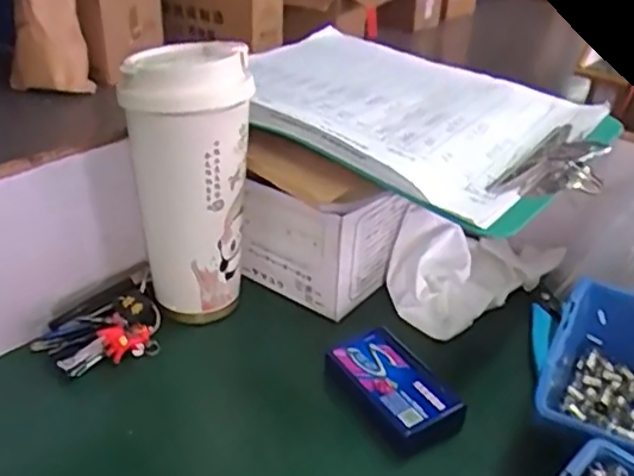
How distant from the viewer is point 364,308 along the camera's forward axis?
21.40 inches

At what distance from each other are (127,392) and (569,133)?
1.241ft

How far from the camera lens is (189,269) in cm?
47.6

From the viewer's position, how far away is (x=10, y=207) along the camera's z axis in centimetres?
42.2

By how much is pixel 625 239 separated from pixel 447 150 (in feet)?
0.57

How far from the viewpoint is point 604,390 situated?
440mm

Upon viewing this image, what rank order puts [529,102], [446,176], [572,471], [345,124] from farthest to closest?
[529,102], [345,124], [446,176], [572,471]

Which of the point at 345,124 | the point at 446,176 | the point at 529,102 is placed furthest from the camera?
the point at 529,102

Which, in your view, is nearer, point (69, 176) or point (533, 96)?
point (69, 176)

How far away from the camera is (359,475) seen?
42.0 cm

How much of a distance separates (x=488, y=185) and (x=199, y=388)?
26.3cm

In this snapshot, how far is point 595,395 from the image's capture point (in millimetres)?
437

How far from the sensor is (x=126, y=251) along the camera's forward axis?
528mm

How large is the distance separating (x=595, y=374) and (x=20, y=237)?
400 mm

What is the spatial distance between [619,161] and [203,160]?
0.33 meters

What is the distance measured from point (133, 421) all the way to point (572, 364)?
0.31 meters

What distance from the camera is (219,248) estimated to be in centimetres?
47.5

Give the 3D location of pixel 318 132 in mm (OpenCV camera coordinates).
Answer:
(1, -76, 480)

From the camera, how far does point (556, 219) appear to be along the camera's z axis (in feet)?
1.90

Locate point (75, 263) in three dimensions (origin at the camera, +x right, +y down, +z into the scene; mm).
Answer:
(-184, 19, 503)

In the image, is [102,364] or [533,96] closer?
[102,364]

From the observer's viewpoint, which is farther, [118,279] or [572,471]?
[118,279]

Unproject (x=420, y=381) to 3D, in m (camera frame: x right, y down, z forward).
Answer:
(0.068, 0.094, 0.438)
